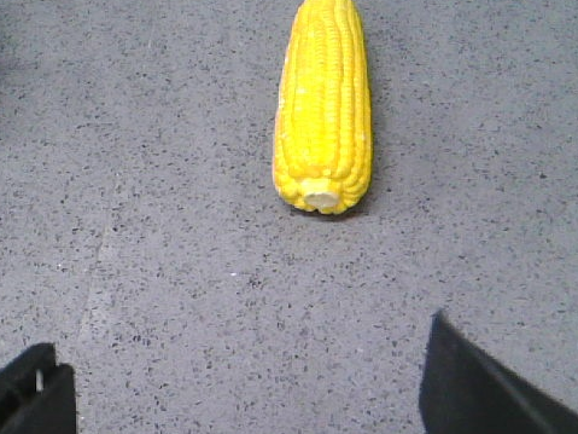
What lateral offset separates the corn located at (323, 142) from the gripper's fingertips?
right: 1.6 inches

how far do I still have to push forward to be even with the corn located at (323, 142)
about 7.5 inches

